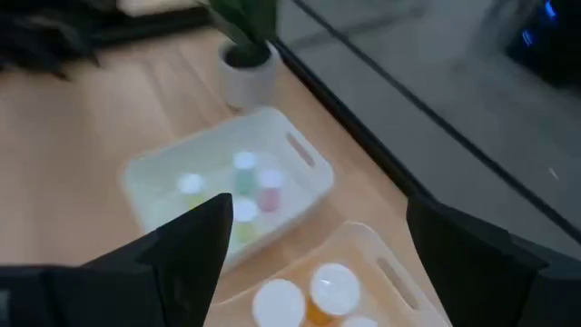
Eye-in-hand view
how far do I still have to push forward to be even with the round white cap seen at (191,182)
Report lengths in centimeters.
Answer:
19.4 cm
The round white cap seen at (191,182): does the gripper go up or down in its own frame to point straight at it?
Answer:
down
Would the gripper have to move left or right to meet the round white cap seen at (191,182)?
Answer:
left
